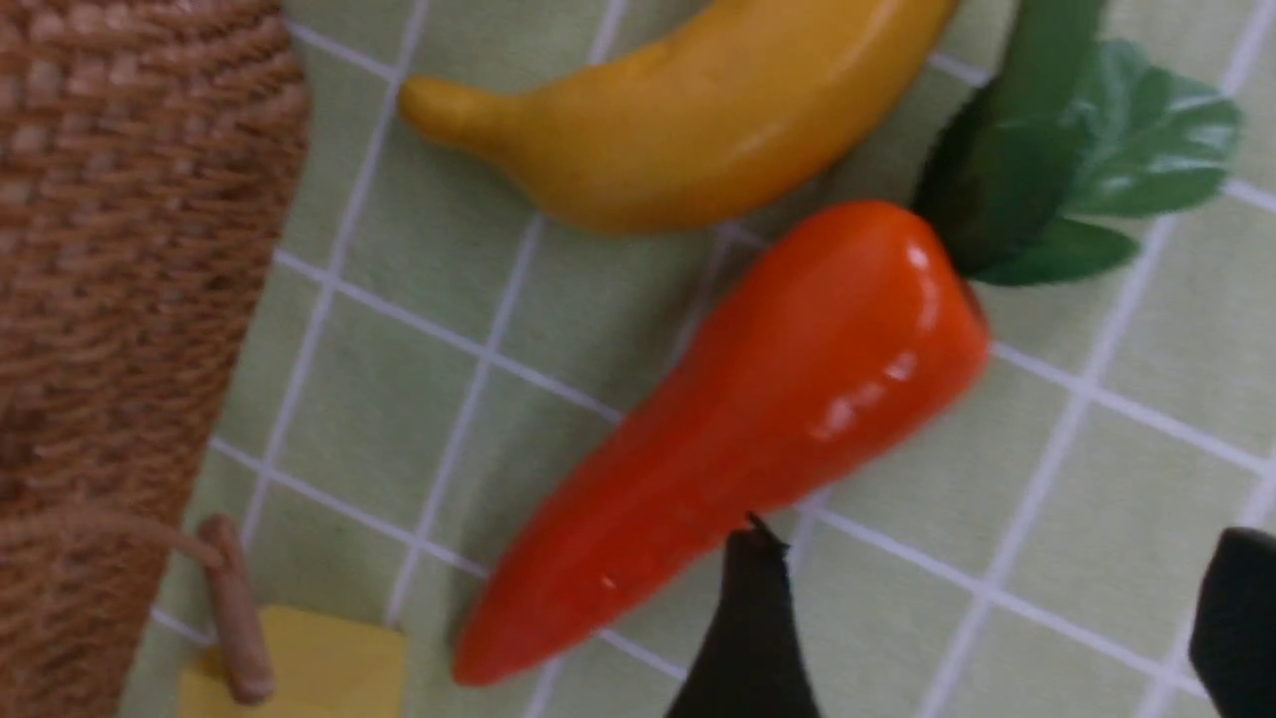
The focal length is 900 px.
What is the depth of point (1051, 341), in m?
0.181
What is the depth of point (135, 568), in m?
0.189
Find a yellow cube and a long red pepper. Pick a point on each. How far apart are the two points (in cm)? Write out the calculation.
Yellow cube: at (310, 669), depth: about 19.1 cm
Long red pepper: at (758, 418), depth: about 15.1 cm
Gap across the image: about 10.5 cm
Depth gap = 19.1 - 15.1 = 4.0 cm
Total distance = sqrt(gap across the image^2 + depth gap^2) = sqrt(10.5^2 + 4.0^2) = 11.2 cm
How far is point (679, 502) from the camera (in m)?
0.160
